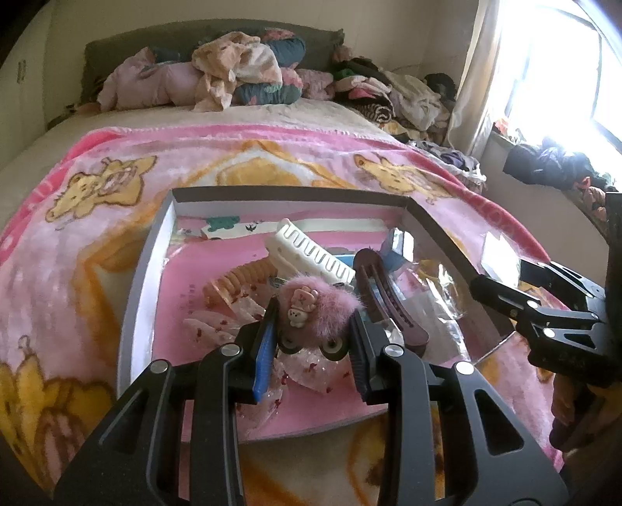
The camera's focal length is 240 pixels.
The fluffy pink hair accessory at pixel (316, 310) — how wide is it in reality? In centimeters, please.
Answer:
Approximately 3.3 centimeters
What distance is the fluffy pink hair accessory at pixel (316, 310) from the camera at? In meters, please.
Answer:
Approximately 0.095 meters
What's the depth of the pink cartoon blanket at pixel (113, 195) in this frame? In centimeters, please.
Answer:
Approximately 24.5 centimeters
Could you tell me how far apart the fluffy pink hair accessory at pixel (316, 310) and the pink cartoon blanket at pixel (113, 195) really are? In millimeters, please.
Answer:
Approximately 330 millimeters
